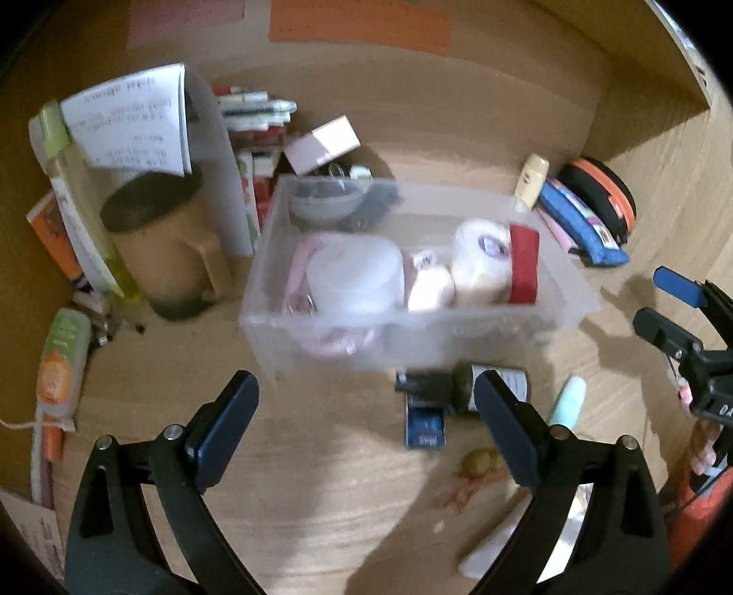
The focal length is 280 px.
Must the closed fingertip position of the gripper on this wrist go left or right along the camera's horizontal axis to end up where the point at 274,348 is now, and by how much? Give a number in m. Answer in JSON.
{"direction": "left", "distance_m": 0.054}

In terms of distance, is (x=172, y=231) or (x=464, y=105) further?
(x=464, y=105)

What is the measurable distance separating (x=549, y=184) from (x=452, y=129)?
181 millimetres

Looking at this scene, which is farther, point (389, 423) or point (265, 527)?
point (389, 423)

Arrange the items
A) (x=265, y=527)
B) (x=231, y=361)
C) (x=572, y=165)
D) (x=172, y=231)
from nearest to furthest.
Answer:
(x=265, y=527) < (x=172, y=231) < (x=231, y=361) < (x=572, y=165)

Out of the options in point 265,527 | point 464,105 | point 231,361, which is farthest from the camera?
point 464,105

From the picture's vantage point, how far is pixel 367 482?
0.491 ft

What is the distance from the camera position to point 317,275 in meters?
0.18

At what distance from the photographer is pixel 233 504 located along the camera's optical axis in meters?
0.13

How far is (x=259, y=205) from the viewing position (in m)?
0.24

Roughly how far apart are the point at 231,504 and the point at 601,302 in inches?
17.65

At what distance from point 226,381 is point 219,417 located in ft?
0.42

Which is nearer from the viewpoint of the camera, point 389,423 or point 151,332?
point 389,423

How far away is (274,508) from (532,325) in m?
0.21

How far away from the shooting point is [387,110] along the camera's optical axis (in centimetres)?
29.0

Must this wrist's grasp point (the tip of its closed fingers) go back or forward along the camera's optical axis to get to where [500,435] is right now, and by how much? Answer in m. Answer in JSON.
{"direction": "back", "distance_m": 0.050}

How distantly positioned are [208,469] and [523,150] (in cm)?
50.3

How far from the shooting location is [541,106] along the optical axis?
0.965ft

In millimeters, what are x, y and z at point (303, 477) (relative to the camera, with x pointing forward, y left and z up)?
(148, 40, -114)

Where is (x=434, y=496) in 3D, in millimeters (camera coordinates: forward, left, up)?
(145, -43, -129)

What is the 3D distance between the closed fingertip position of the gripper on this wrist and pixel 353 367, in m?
0.07

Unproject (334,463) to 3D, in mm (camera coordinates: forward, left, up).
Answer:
(157, 21, -106)

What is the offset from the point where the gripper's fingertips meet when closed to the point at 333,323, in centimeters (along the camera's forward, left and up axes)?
(1.0, 1.6, 2.1)

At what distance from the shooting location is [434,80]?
26.4 cm

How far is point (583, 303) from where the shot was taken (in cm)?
18.4

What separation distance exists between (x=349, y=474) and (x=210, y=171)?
25.2 centimetres

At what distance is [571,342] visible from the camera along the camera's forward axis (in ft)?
0.77
